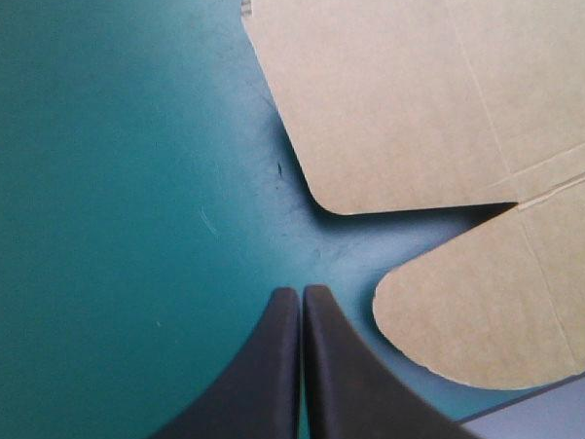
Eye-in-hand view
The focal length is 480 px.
From the lens, pixel column 261, row 323 is about ten centimetres away.
The estimated depth of pixel column 348, row 187 from the camera is twenty-eight centimetres.
In camera coordinates, pixel column 58, row 51 has a depth of thirty-one centimetres.
From the lens, pixel column 90, row 354 is about twenty-eight centimetres away.
